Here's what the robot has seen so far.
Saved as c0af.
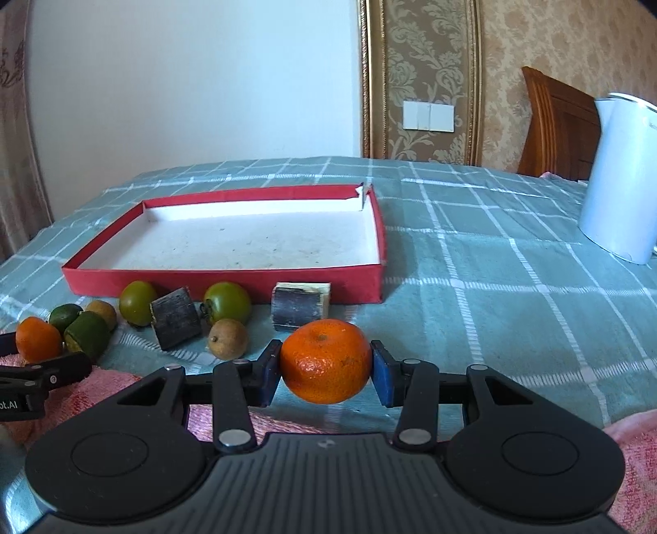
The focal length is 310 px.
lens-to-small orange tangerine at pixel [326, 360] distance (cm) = 11.6
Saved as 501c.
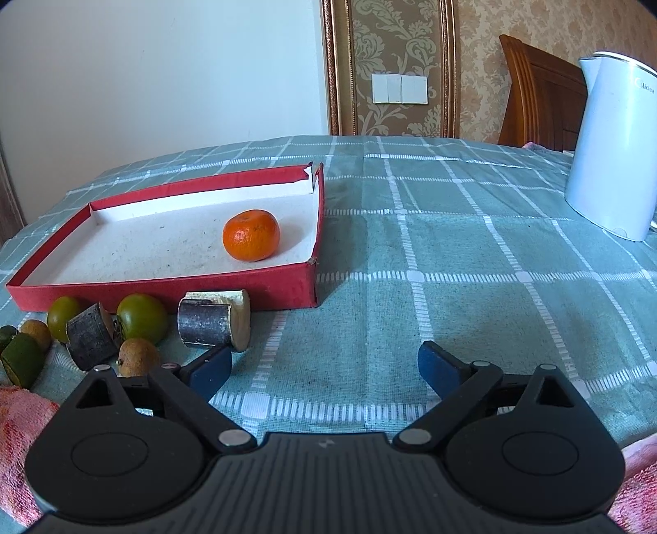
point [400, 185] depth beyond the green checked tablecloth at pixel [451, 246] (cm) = 11.4
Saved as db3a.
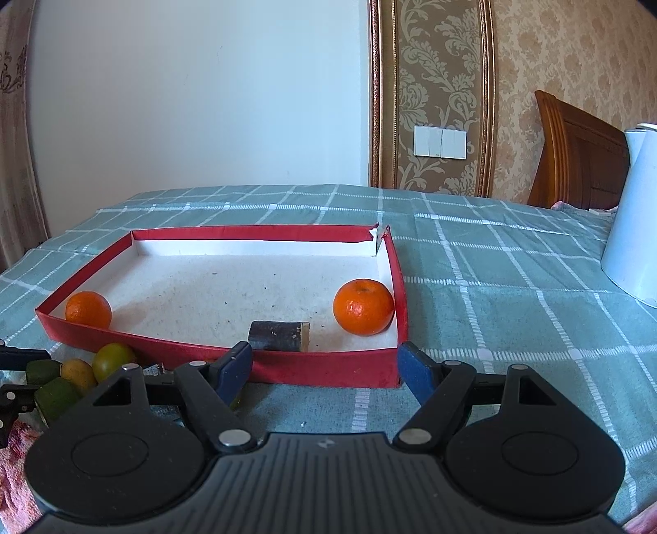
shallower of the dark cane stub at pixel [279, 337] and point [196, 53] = dark cane stub at pixel [279, 337]
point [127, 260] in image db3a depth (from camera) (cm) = 33.3
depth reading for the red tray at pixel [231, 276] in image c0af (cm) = 21.5
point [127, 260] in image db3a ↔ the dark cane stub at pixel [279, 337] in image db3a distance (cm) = 27.9
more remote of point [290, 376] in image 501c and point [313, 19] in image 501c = point [313, 19] in image 501c
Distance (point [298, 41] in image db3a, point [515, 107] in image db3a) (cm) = 74.5
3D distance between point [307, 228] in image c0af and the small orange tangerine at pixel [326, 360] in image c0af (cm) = 24.5
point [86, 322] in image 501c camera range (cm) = 14.5
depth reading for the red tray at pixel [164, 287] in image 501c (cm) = 17.3
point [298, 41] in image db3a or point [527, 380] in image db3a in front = point [527, 380] in image db3a
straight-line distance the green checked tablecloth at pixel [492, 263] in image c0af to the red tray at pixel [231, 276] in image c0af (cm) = 24.4
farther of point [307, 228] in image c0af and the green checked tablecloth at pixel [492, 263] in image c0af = point [307, 228] in image c0af
